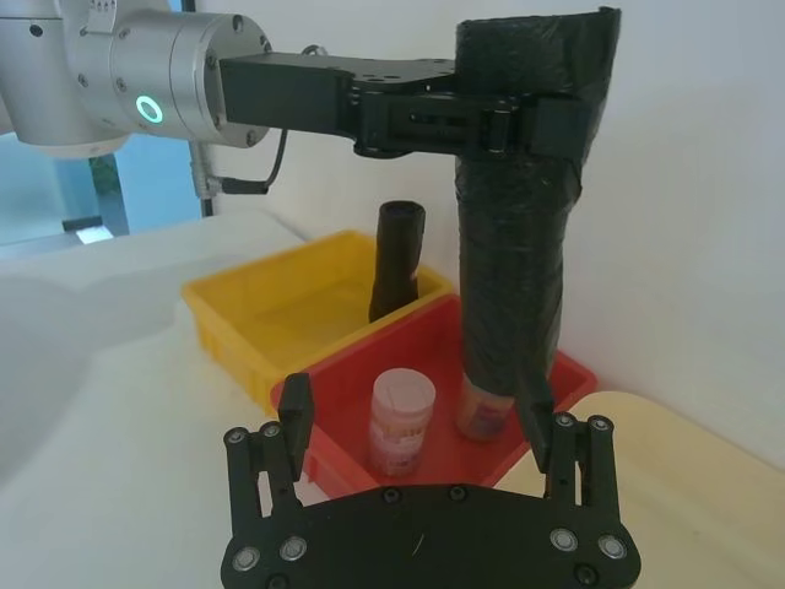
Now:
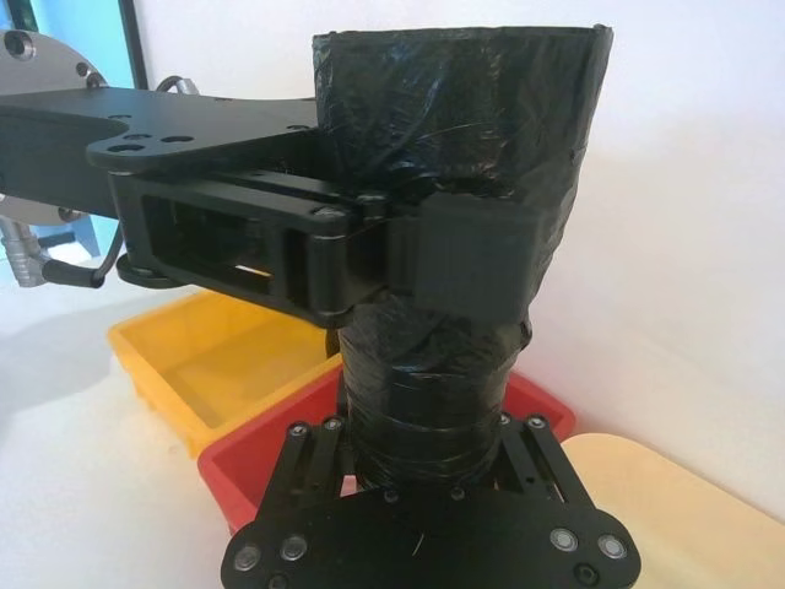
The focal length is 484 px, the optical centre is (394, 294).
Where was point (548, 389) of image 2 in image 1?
[573, 357]
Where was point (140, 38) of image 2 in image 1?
hidden
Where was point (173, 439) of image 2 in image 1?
[234, 385]
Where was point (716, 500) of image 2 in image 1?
[721, 451]
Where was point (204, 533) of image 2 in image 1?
hidden
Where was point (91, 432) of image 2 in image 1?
[161, 375]
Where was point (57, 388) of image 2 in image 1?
[127, 337]
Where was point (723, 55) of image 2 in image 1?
[746, 61]
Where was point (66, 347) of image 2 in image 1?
[132, 303]
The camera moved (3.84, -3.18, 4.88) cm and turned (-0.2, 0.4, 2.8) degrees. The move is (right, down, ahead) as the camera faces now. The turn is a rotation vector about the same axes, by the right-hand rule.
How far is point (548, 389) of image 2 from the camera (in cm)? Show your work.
Match in image 1: (573, 357)
Lens distortion: small
Corrected for the turn = (573, 357) rotated by (0.2, -0.4, -2.8) degrees = (572, 346)
Parallax in y = 346 - 389 = -43 px
Pixels from centre = 346 - 294 = 52 px
Depth = (focal length * move down - pixels from centre * move ahead) / parallax = (484 * (-3.18) - 52 * 4.88) / (-43) = (-1539.12 - 253.76) / (-43) = -1792.88 / (-43) = 41.7 cm
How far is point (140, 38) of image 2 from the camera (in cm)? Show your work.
Match in image 1: hidden, so can't triangulate
Depth by eye: about 72.3 cm
